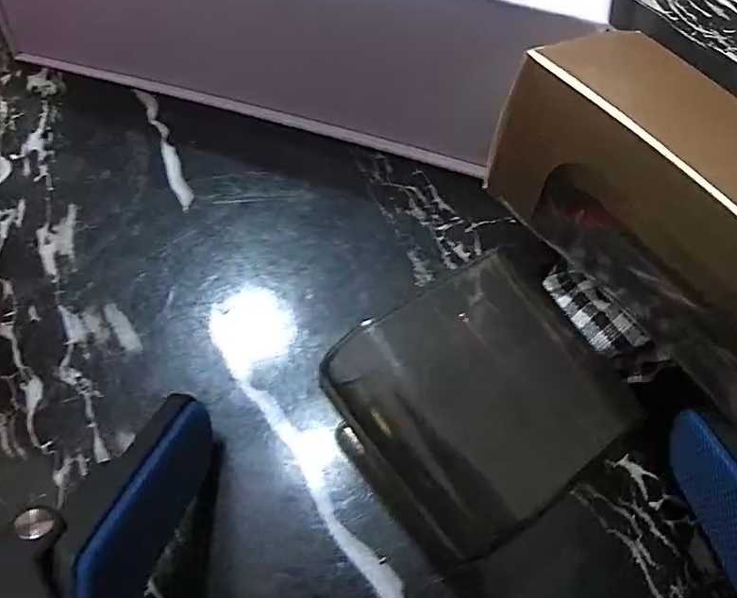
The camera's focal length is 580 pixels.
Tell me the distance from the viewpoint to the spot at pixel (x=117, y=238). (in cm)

15.4

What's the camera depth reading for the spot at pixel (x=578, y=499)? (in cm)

11.7

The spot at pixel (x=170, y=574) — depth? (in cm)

11.0

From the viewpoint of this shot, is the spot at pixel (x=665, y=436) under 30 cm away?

Yes

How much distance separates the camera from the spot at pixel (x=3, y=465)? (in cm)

12.0

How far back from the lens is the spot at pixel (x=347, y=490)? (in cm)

12.0

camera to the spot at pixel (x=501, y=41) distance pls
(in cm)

12.3

